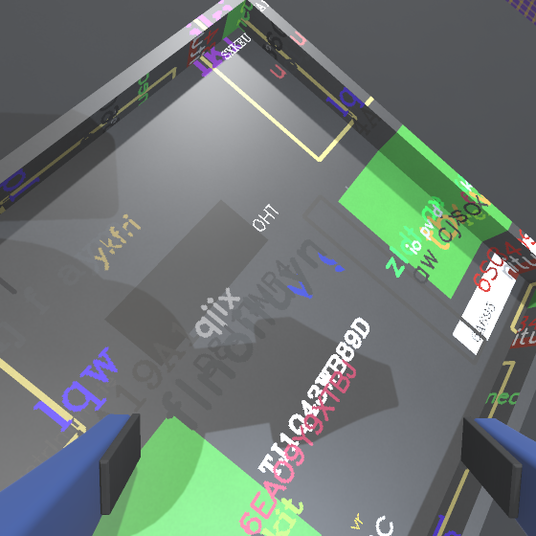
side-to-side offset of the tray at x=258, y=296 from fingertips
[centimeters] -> 1.1 cm to the left
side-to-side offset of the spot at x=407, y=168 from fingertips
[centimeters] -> 4.5 cm to the right
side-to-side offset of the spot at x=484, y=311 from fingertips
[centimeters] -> 7.1 cm to the right
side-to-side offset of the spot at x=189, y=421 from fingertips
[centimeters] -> 2.9 cm to the left
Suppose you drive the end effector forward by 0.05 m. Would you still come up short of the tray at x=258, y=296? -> No
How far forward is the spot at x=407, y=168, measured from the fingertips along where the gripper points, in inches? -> Around 2.4 in
